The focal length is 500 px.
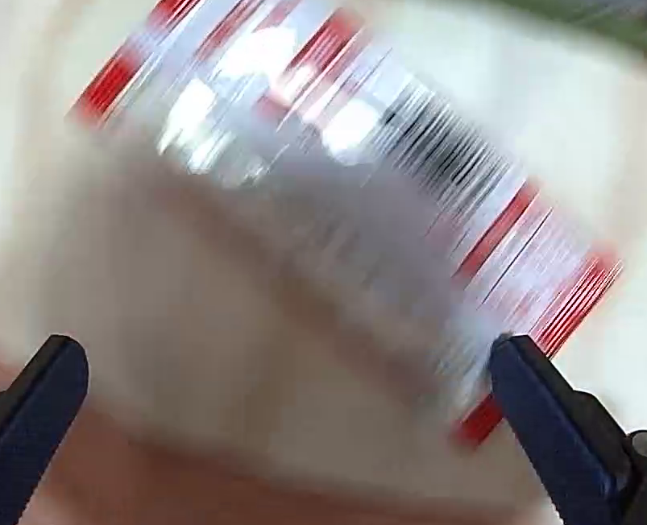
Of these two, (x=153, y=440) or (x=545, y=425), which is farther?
(x=153, y=440)

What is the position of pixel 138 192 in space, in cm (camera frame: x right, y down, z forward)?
(-5.0, -1.8, 12.6)

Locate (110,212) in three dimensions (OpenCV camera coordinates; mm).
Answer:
(-59, -13, 127)

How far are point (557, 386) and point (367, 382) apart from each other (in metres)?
0.05

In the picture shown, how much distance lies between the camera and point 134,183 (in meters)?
0.13

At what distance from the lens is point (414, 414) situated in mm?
124

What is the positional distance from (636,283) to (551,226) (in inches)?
1.30

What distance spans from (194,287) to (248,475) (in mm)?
55

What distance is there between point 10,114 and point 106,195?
47 millimetres

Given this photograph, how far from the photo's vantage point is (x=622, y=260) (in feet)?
0.39

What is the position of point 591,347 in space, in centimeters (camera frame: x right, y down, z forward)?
(7.4, 2.6, 12.1)

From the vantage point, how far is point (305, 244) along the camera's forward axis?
12.4cm

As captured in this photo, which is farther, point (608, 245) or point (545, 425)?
point (608, 245)

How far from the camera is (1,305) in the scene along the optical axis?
129mm

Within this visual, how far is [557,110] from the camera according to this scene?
0.12m

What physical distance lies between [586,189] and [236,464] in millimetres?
121

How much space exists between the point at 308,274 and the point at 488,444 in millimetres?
68

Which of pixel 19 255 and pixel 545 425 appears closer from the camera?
pixel 545 425

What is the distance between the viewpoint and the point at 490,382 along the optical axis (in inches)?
4.77

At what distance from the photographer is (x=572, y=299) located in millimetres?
120

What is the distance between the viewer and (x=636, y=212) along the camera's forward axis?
118 mm
